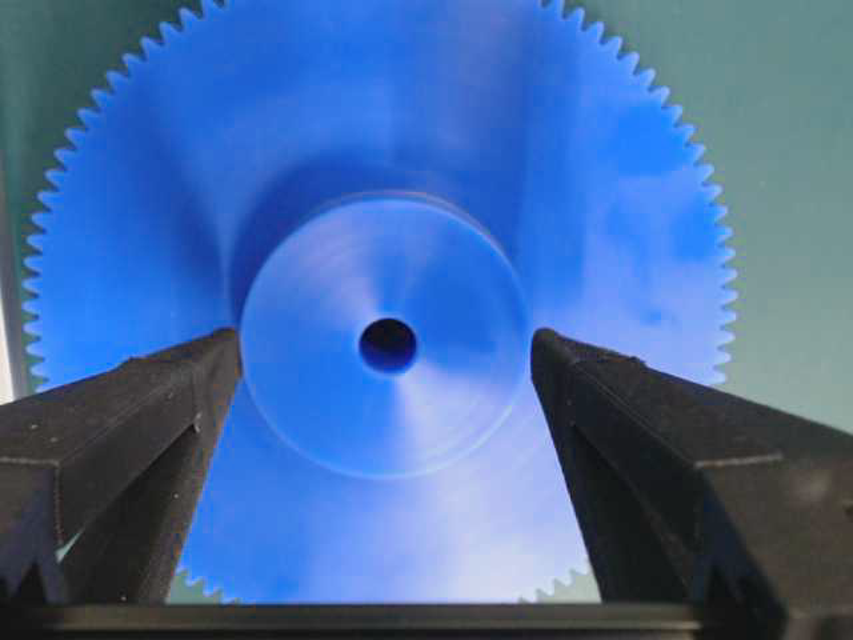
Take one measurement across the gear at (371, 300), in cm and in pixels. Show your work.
Physical span ~ 15.0 cm
Endpoints: (33, 300), (729, 300)
Apparent span = 729 - 33 = 696 px
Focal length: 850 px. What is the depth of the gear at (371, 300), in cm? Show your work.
Depth = focal length * physical span / apparent span = 850 * 15.0 / 696 = 18.3 cm
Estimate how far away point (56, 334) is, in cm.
18.1
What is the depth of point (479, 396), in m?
0.179
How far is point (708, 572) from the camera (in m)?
0.090
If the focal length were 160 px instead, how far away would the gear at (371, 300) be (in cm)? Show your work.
Depth = focal length * physical span / apparent span = 160 * 15.0 / 696 = 3.4 cm
